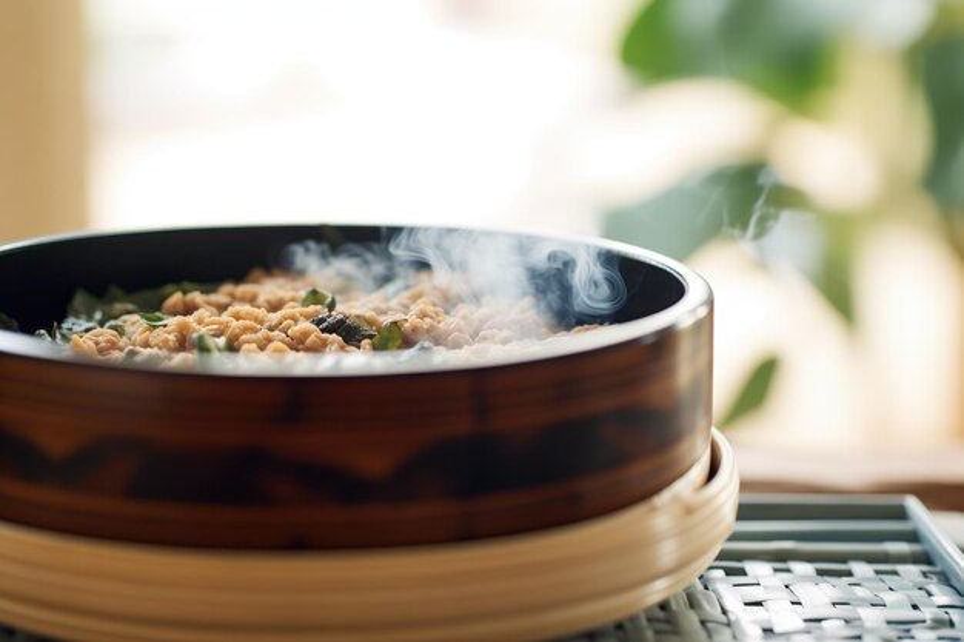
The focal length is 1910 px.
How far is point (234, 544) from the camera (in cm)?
45.3
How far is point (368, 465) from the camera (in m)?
0.45
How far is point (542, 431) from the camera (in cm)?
46.1
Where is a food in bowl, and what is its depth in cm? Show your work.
Location: (294, 319)
Edge pixels: (40, 333), (590, 328)
Size in pixels = √((590 - 40)² + (333 - 328)²) = 550 px
Physical size ≈ 16.0 cm
Depth = focal length × physical size / size in pixels = 1910 × 16.0 / 550 = 55.6 cm
